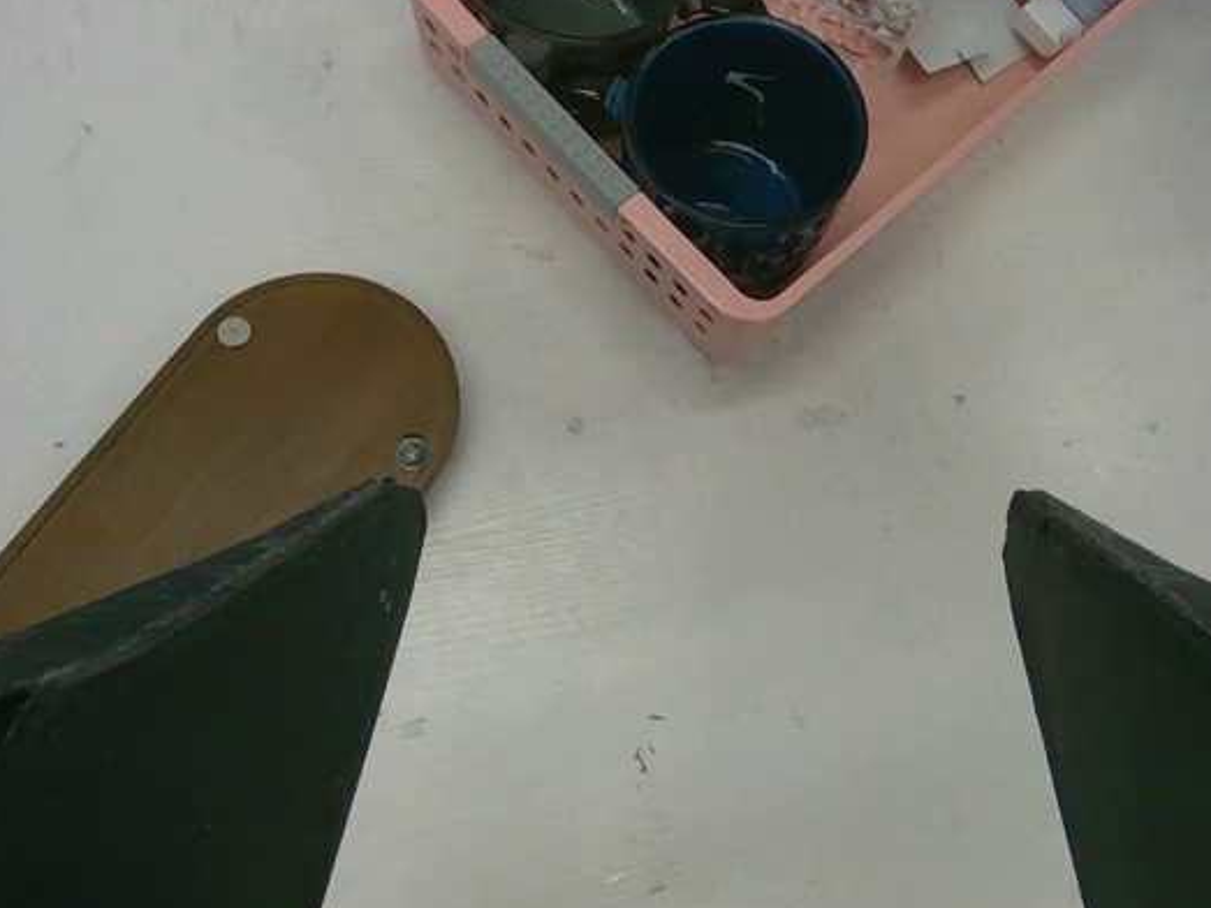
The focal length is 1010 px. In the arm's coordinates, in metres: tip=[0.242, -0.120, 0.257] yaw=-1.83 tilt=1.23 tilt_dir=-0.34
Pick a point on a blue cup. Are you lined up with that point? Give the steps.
Blue cup: at (737, 107)
Where the gripper would land, going straight down: (589, 644)
Error right in the picture ≈ 0.042 m
Error up in the picture ≈ 0.204 m
Picture right, in the arm's axes = (cos(yaw), sin(yaw)) = (cos(-1.83), sin(-1.83)) = (-0.256, -0.967)
Picture up, in the arm's axes = (-sin(yaw), cos(yaw)) = (0.967, -0.256)
Move = error right · picture right + error up · picture up = 0.042 · (-0.256, -0.967) + 0.204 · (0.967, -0.256) = (0.187, -0.093) m
Goal = tip + move = (0.242, -0.120) + (0.187, -0.093) = (0.429, -0.213) m
Length of the move = √(0.187² + (-0.093)²) = 0.209 m
Lined up (within 0.02 m)? 0.209 ≥ 0.02, so no
